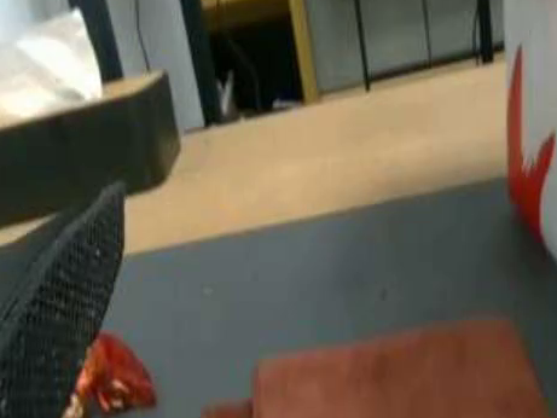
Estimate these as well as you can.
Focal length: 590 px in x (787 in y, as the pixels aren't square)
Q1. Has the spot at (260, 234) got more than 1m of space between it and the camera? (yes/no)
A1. no

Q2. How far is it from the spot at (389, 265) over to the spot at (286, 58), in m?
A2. roughly 1.980m

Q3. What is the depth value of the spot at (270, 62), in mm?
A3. roughly 2327mm

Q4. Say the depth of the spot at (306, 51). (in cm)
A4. roughly 239.1cm

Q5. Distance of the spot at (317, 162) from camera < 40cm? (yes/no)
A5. no

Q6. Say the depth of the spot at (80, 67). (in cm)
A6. roughly 60.6cm

